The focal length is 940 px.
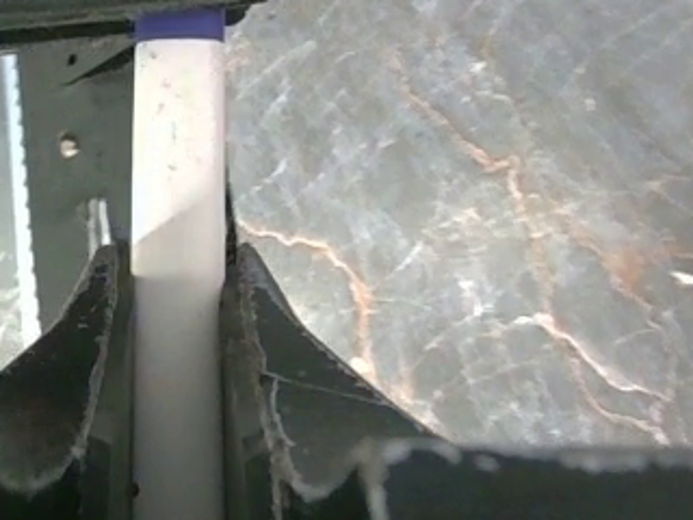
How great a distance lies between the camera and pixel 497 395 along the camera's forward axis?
0.966ft

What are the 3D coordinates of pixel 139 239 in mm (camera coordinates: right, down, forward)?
(-28, -3, 126)

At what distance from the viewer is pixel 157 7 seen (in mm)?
122

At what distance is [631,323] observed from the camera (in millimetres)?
274

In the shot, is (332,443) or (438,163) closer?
(332,443)

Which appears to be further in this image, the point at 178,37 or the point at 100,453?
the point at 178,37

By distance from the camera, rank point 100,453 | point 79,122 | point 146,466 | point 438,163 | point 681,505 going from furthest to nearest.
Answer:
point 79,122
point 438,163
point 146,466
point 100,453
point 681,505

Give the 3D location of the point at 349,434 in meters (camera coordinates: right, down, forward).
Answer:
(0.000, 0.014, 0.080)

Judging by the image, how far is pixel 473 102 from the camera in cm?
30.5

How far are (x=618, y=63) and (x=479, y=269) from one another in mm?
73

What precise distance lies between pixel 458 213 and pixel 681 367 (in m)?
0.078

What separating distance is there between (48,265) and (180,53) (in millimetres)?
313

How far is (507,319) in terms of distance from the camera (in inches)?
11.58

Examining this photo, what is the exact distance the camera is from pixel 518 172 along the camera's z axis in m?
0.296

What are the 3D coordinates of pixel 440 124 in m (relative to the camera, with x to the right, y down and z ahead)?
(0.030, -0.045, 0.312)

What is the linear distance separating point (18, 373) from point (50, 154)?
1.161ft

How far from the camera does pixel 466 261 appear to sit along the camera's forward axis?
30.3 centimetres

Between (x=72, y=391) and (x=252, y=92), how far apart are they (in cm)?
28.4

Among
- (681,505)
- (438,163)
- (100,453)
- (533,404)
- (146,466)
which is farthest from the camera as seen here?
(438,163)

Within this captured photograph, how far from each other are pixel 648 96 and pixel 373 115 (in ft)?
0.299

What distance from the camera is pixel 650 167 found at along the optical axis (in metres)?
0.273

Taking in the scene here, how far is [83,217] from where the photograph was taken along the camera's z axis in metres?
0.404

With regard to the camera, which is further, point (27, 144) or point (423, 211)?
point (27, 144)
